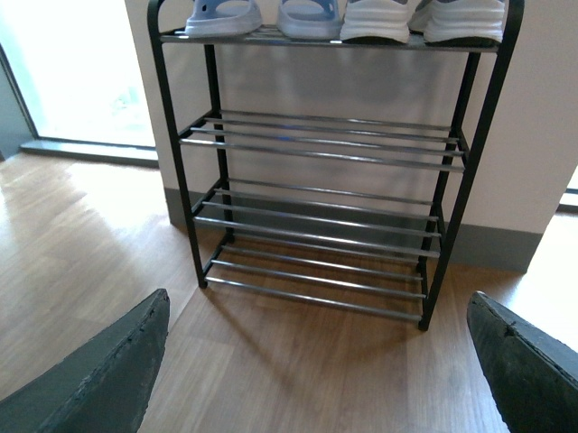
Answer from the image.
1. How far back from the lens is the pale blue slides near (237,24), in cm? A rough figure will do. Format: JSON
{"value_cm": 54}
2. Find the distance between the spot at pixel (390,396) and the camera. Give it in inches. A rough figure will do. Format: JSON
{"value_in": 24}
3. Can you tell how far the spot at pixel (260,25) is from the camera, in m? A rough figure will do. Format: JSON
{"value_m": 0.59}
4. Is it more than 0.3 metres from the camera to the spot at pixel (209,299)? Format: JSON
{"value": true}
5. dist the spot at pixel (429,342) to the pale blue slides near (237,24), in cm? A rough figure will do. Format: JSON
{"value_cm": 66}
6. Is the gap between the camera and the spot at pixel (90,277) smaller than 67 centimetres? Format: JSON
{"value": false}
